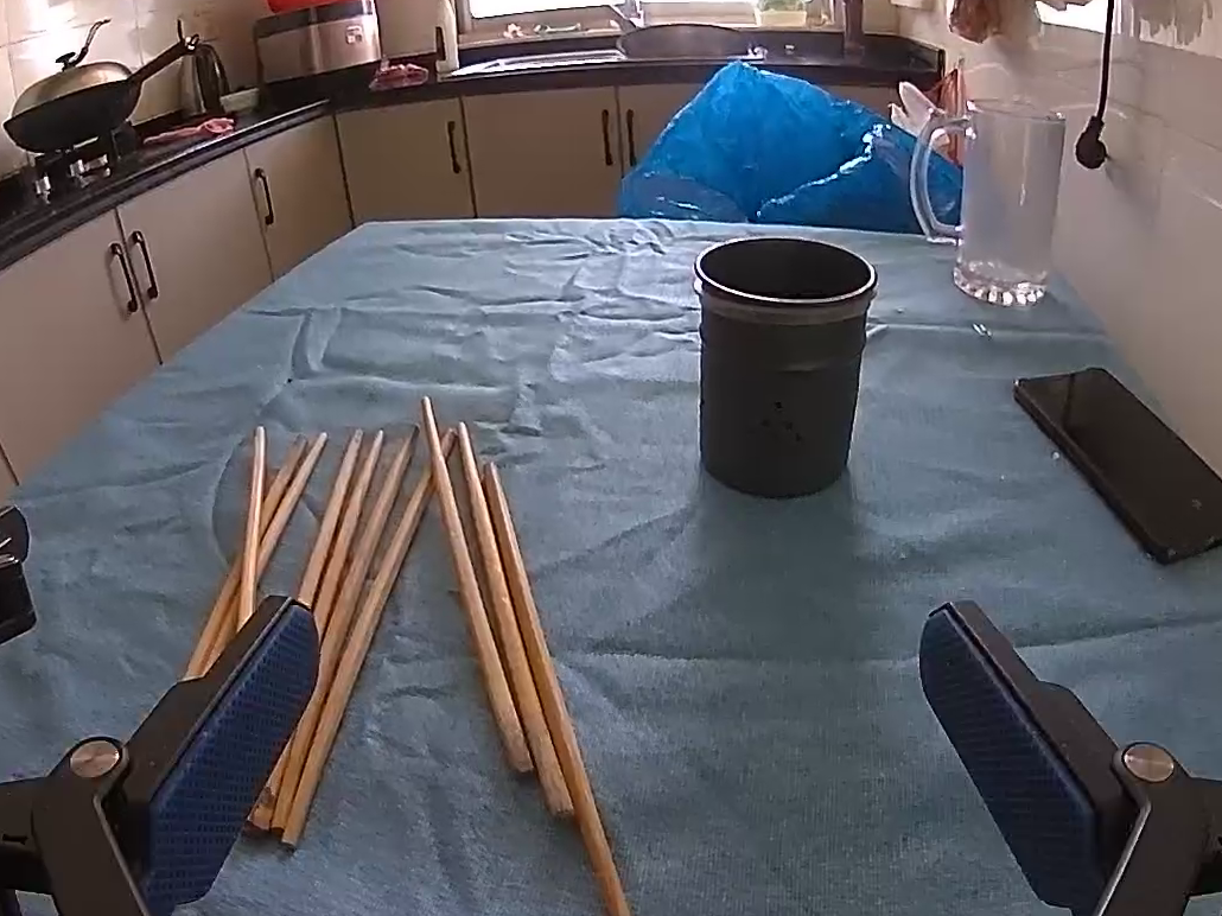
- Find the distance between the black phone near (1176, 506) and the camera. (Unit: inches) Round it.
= 11
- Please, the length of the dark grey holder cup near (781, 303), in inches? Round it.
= 5
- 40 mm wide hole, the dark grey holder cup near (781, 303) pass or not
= no
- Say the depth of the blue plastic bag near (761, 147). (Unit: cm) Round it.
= 88
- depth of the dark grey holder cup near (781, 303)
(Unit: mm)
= 280
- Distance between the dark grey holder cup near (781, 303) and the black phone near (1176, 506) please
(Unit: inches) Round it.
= 9
